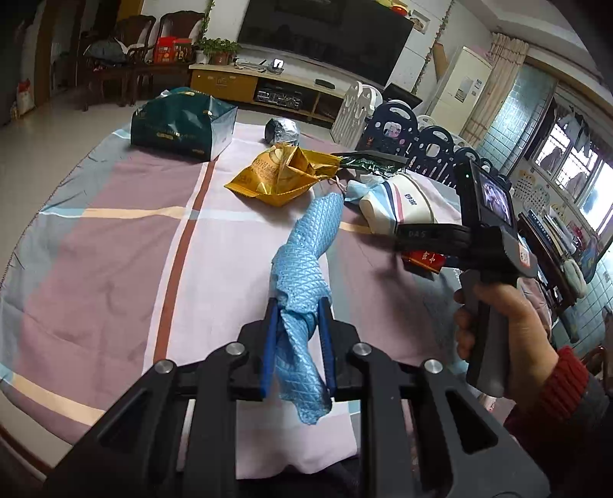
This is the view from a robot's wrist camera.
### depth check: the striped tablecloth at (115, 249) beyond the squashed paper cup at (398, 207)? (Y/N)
N

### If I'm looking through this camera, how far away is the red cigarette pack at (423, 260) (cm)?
~27.6 cm

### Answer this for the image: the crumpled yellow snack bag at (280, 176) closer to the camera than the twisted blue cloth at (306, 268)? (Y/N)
N

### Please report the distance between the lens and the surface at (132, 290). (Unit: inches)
~6.2 in

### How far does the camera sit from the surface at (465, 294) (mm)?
~181 mm

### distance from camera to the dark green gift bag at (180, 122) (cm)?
~27.4 cm

